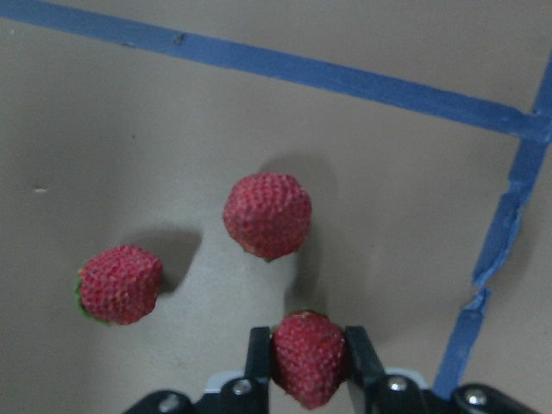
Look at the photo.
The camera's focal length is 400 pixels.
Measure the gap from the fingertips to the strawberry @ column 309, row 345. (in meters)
0.024 m
